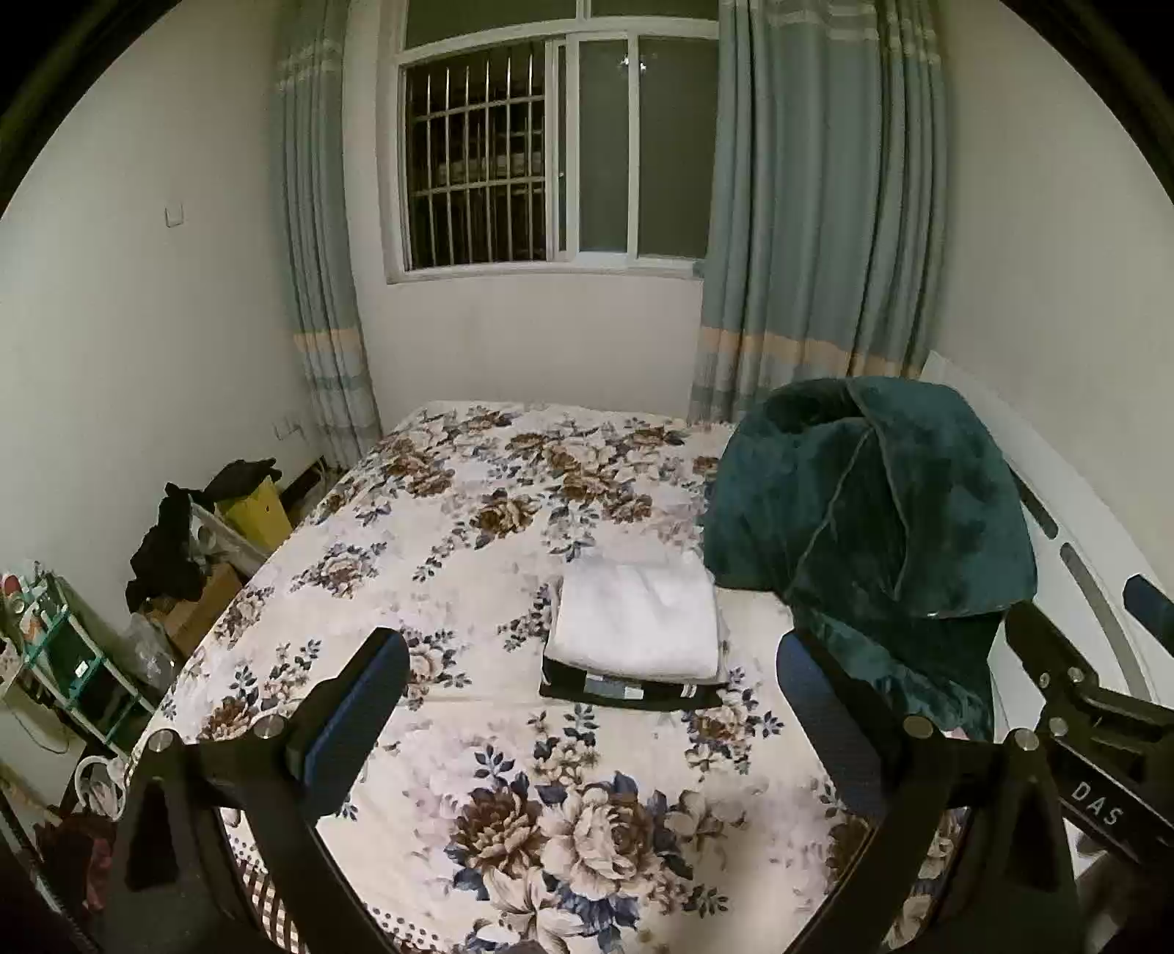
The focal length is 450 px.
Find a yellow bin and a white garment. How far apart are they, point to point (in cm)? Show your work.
Yellow bin: at (258, 518), depth: about 138.1 cm
White garment: at (633, 621), depth: about 65.6 cm
Offset across the image: about 133.4 cm
Depth offset = 138.1 - 65.6 = 72.5 cm
Straight-line distance = sqrt(offset across the image^2 + depth offset^2) = sqrt(133.4^2 + 72.5^2) = 151.8 cm
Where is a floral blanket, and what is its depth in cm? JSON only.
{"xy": [503, 816], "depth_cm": 51.2}
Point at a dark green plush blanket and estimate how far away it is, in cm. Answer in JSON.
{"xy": [862, 498], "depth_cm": 79.3}
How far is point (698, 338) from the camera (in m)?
1.411
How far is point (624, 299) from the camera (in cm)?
146.7
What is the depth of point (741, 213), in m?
1.120
